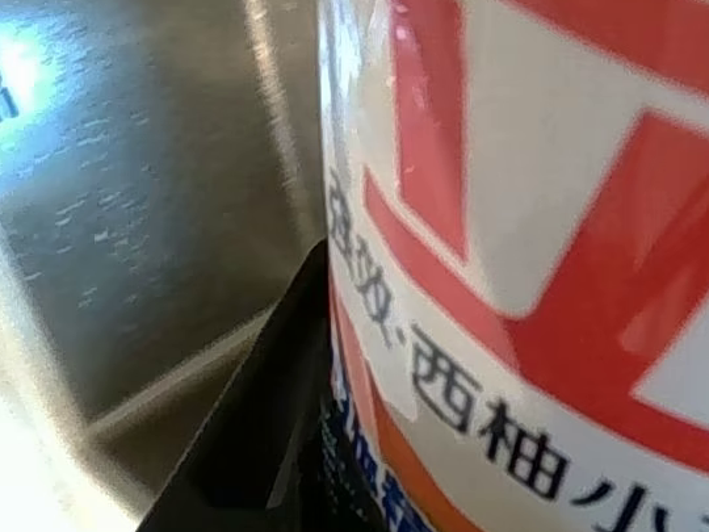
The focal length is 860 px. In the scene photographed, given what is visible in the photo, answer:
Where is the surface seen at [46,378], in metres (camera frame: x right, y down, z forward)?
(-0.189, 0.071, 0.555)

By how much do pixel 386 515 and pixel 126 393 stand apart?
0.55m

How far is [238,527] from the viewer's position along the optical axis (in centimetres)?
7.8

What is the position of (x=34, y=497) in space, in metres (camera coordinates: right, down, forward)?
(-0.254, 0.187, 0.714)

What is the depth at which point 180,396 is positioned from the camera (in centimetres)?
59.9

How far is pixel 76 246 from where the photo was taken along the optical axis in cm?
53.5

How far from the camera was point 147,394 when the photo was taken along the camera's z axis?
0.60 metres

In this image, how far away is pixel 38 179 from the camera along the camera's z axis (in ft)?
1.66

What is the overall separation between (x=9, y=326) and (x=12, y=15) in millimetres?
179

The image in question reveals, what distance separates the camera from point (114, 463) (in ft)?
1.88

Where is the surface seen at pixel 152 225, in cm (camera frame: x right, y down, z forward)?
(-12.5, -2.5, 56.0)

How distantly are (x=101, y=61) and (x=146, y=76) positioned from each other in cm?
2.8

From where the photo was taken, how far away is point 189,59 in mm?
537

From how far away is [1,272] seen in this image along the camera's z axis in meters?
0.52

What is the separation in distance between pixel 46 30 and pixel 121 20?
4.2 centimetres

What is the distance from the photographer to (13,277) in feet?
1.71
